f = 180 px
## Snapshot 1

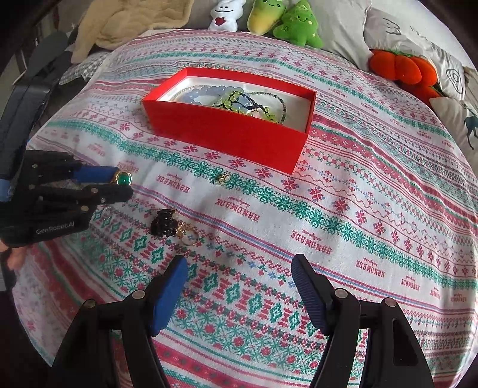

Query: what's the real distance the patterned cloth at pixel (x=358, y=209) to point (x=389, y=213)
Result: 5.4cm.
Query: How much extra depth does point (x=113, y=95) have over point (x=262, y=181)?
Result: 5.7cm.
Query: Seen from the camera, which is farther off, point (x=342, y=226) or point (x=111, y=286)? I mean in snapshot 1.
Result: Point (x=342, y=226).
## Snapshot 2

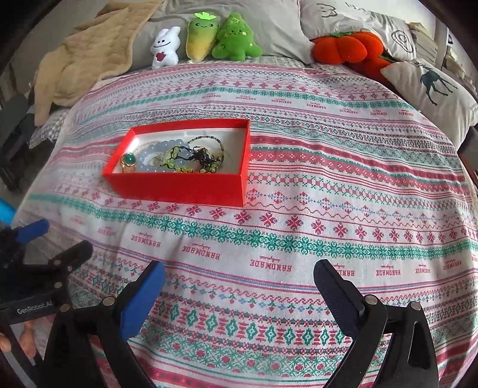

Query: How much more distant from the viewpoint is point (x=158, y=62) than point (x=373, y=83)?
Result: 19.8cm.
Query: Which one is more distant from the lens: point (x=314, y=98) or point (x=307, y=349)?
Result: Point (x=314, y=98).
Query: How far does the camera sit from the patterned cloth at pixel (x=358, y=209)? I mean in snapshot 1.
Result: 16.3cm.
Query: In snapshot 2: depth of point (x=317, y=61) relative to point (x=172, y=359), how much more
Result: 40.3cm.
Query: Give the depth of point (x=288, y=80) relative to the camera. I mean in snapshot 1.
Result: 26.8cm.
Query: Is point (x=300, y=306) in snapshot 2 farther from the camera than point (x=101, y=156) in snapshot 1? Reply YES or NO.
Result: NO.
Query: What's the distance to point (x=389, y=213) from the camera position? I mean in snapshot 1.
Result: 16.5cm.
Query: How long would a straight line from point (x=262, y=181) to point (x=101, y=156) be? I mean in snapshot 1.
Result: 20.5cm.
